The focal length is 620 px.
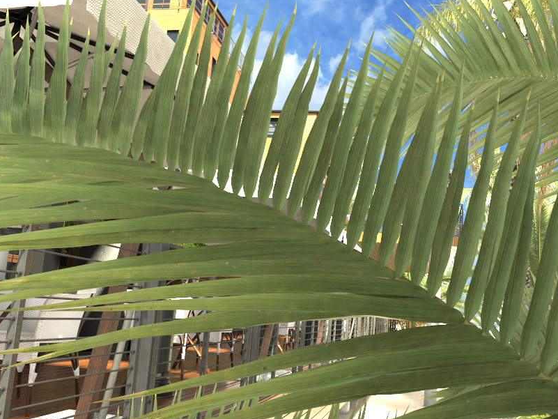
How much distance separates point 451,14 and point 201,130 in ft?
55.1

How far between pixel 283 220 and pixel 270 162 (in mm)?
116

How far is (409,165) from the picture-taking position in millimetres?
642

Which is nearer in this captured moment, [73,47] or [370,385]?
[370,385]

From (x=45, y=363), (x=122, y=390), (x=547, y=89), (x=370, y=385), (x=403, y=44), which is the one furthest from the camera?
(x=45, y=363)

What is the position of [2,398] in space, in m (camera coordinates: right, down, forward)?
(-0.83, 0.57, 1.91)

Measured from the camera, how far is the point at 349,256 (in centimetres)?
53

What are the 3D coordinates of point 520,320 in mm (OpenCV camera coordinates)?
(809, 372, 2039)

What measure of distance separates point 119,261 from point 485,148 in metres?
0.40

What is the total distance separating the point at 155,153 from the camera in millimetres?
695

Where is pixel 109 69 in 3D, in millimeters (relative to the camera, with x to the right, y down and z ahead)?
(-1064, -878, 3929)

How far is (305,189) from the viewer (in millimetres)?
620

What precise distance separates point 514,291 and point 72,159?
1.45 ft

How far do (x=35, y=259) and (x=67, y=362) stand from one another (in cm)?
116

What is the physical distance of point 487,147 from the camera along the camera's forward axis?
0.65 meters

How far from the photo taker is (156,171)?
605 millimetres

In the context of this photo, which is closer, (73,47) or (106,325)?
(106,325)

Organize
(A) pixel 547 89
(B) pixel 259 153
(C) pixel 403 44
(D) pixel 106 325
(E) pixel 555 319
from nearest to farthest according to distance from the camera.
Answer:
(E) pixel 555 319, (B) pixel 259 153, (A) pixel 547 89, (C) pixel 403 44, (D) pixel 106 325

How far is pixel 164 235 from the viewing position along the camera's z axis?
0.48 m

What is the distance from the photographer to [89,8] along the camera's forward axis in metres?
2.13

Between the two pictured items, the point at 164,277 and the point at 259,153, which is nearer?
the point at 164,277

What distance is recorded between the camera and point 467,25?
160 cm

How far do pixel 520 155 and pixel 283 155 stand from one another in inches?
30.9
